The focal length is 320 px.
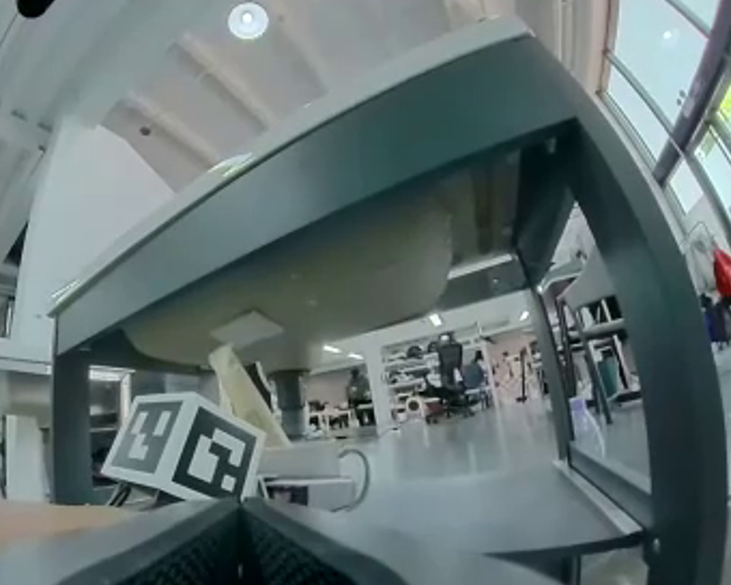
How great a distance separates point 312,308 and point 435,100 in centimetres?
23.3

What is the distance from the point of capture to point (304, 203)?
9.29 inches

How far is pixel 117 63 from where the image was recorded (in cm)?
140.9

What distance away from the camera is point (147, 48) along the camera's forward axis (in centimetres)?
143.5

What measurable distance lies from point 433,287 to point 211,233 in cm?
26.2

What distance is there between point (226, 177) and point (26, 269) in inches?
65.79

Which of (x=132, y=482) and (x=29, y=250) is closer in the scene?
(x=132, y=482)

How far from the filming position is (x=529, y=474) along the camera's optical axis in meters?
0.450

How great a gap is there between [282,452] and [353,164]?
25.0 centimetres

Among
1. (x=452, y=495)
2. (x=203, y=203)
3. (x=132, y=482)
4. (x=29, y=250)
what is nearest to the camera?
(x=132, y=482)

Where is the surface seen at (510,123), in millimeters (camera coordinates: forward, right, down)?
(196, 92, -101)

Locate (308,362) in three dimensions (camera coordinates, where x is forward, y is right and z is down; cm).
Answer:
(42.7, -7.4, 9.4)

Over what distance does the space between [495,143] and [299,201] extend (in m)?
0.134

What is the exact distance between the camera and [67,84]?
4.906 ft

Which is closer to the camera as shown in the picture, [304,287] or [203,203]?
[203,203]

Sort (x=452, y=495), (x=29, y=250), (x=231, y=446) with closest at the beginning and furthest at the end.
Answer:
1. (x=231, y=446)
2. (x=452, y=495)
3. (x=29, y=250)

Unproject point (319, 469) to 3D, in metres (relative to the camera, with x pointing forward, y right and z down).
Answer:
(0.283, -0.036, 0.170)

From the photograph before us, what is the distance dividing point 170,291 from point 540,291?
502 mm

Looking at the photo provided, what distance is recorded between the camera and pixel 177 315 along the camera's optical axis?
1.091 feet

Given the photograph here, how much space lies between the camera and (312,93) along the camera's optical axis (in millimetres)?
5942

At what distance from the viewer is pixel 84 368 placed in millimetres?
369

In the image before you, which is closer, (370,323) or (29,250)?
(370,323)

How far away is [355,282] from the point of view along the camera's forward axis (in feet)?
1.114
